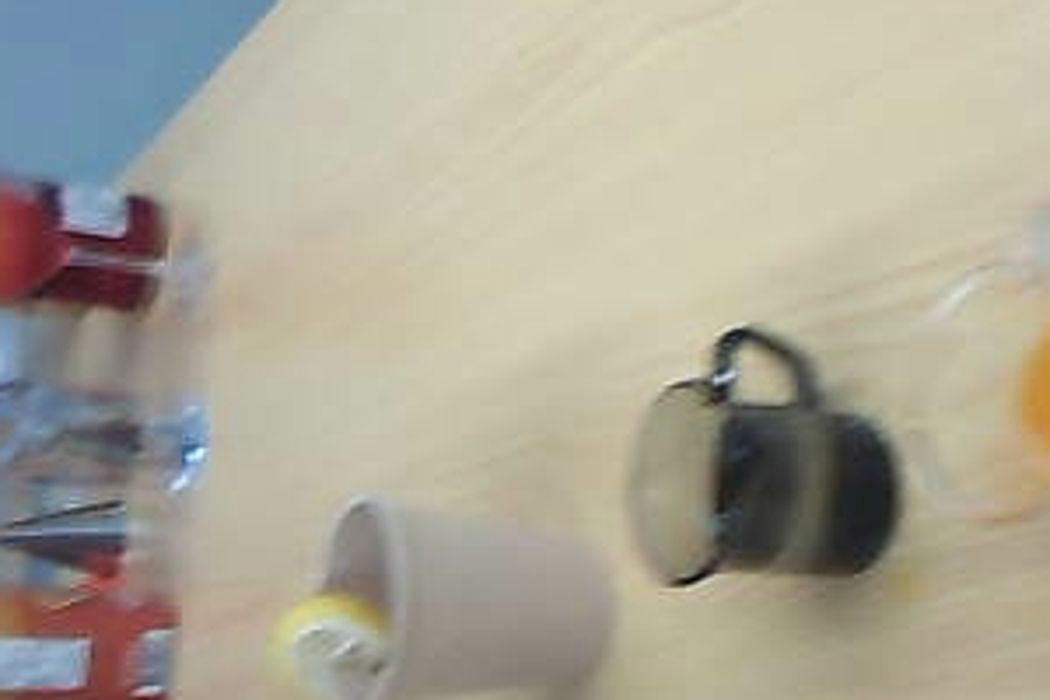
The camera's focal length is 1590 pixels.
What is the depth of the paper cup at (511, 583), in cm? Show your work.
Real span ≈ 8.8 cm
Endpoints: (371, 604), (603, 571)
Span in the image = √((603 − 371)² + (604 − 571)²) = 234 px
Depth = focal length × real span / span in the image = 1590 × 8.8 / 234 = 59.8 cm
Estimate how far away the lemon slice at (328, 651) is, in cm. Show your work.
Real span ≈ 3.8 cm
Endpoints: (306, 687), (362, 599)
Span in the image = √((362 − 306)² + (687 − 599)²) = 104 px
Depth = focal length × real span / span in the image = 1590 × 3.8 / 104 = 58.1 cm
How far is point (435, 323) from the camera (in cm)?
76.2
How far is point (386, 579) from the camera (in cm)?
59.9
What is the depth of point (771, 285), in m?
0.537
